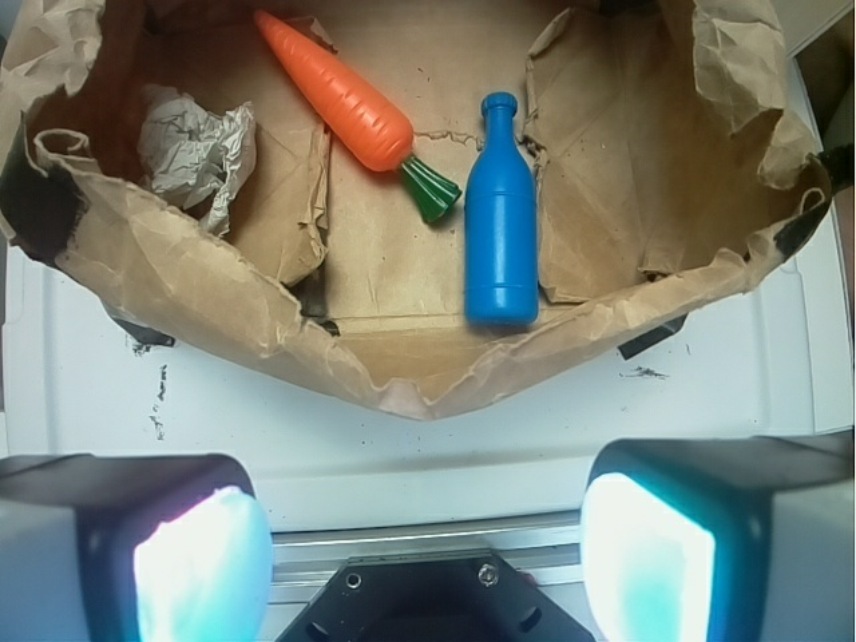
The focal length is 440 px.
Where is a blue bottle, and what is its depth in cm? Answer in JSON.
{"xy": [500, 221], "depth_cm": 19.1}
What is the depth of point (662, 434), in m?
0.209
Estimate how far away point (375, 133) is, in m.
0.194
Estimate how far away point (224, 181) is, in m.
0.193
